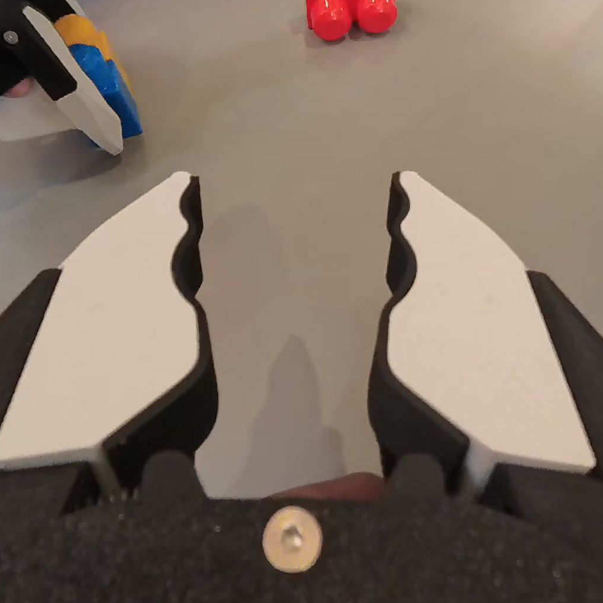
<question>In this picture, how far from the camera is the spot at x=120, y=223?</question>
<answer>roughly 101 mm</answer>
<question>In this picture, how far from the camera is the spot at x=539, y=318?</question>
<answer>roughly 82 mm</answer>
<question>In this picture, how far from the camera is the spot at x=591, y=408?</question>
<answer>roughly 71 mm</answer>
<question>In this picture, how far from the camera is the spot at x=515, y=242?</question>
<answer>roughly 242 mm</answer>
